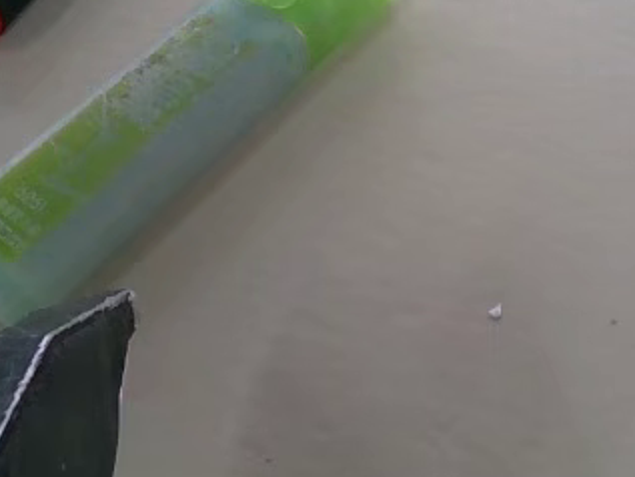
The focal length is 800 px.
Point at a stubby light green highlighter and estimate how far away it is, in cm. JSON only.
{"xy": [73, 199], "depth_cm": 13.9}
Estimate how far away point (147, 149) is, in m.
0.145
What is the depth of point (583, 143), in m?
0.150
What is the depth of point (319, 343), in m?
0.133
